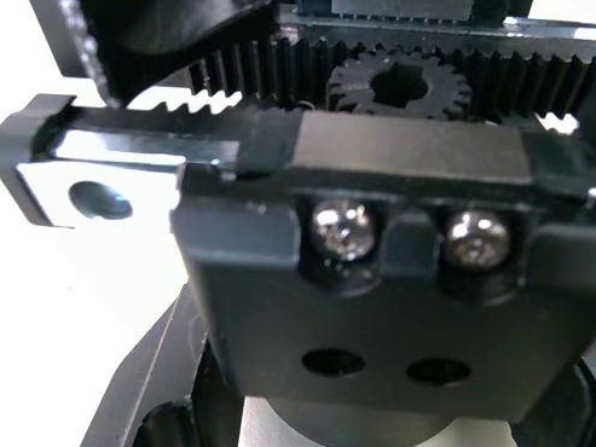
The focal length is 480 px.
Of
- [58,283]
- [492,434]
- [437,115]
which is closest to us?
[437,115]

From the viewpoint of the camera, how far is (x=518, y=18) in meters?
0.065

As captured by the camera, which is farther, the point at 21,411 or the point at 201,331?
the point at 21,411

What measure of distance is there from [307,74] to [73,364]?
7.8 cm

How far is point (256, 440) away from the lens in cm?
9.0

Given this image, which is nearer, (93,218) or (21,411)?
(93,218)

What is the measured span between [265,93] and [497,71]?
0.102 feet

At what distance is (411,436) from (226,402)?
0.035 metres

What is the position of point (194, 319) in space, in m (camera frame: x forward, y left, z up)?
(0.070, 0.015, -0.014)

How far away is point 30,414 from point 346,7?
9.5 centimetres

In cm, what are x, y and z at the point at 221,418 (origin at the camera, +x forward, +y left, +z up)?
(6.9, 1.1, -2.8)

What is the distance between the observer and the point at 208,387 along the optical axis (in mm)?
64

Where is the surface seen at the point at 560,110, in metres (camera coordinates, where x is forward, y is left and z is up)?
(0.063, -0.036, 0.015)

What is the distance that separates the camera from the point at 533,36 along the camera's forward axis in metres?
0.062

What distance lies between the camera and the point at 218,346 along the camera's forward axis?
52 millimetres

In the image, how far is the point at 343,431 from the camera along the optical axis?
0.263 ft

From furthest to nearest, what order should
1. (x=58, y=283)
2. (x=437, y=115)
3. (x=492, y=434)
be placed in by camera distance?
(x=58, y=283)
(x=492, y=434)
(x=437, y=115)

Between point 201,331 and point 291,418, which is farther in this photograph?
point 291,418

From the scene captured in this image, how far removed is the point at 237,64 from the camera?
6.5cm

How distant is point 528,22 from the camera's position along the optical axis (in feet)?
0.210

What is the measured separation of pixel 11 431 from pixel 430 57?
0.330 ft

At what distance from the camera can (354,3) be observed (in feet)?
0.208
